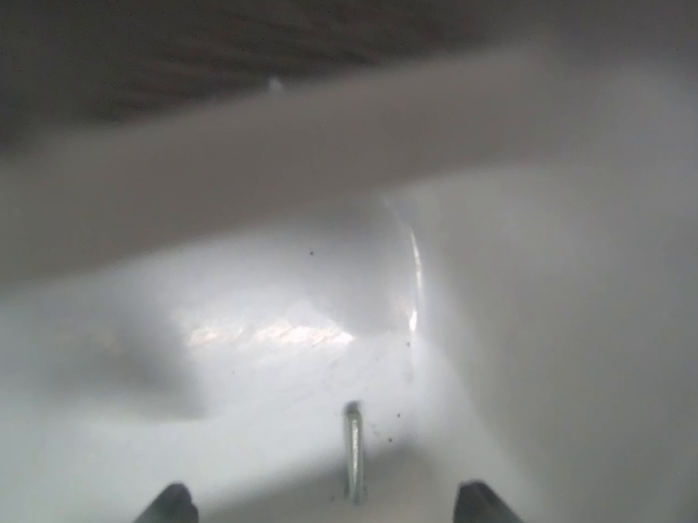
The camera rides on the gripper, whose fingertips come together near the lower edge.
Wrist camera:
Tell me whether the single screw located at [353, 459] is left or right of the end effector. Right, that's it.
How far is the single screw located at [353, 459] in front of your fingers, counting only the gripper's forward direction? Close to 3.5 cm.
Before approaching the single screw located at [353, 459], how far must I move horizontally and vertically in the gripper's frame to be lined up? The gripper should go 1.5 cm to the right and 2.1 cm down.
